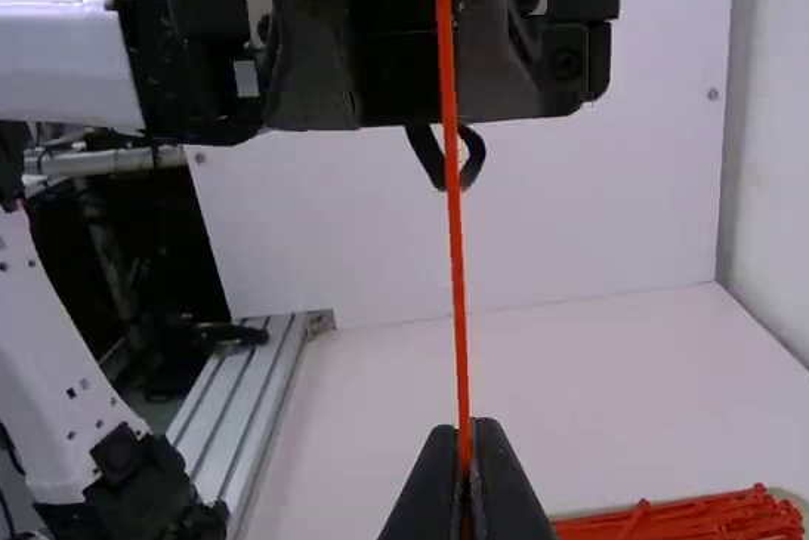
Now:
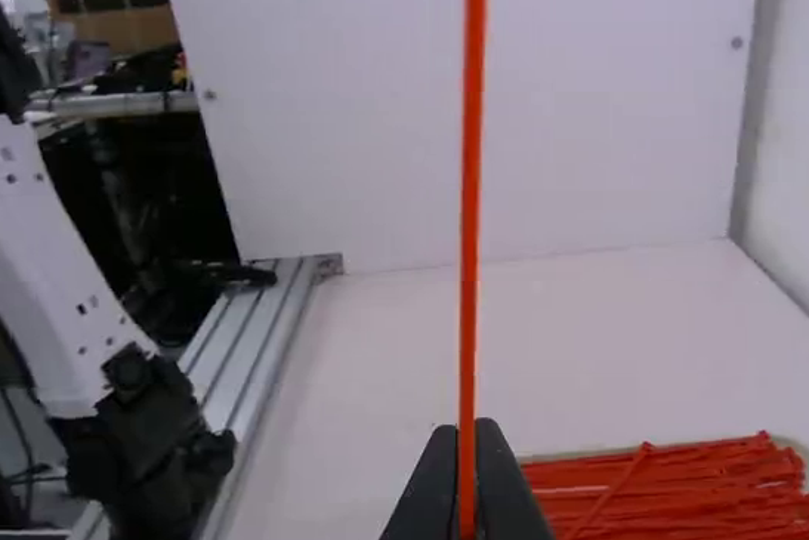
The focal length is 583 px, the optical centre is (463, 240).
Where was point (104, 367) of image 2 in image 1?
[93, 451]
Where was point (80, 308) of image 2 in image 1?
[70, 392]
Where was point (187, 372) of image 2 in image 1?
[177, 441]
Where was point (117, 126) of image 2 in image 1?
[106, 182]
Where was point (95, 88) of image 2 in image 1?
[84, 144]
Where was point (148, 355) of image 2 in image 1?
[139, 435]
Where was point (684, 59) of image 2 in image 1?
[662, 112]
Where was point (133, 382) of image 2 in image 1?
[123, 464]
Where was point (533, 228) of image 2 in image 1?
[522, 278]
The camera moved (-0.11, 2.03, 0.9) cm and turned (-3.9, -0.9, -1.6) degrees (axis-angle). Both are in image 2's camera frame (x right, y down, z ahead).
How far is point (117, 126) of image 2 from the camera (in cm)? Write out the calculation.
Same point in image 1: (106, 182)
Lens distortion: small
Without the rotation = (106, 182) rotated by (3.9, 0.9, 1.6) degrees = (117, 132)
Disparity in y = 132 - 126 = 6 px, too small to triangulate
Depth: about 189.5 cm
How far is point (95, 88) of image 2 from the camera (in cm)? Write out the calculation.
Same point in image 1: (84, 144)
Lens distortion: small
Without the rotation = (84, 144) rotated by (3.9, 0.9, 1.6) degrees = (95, 93)
Disparity in y = 93 - 88 = 5 px, too small to triangulate
Depth: about 174.6 cm
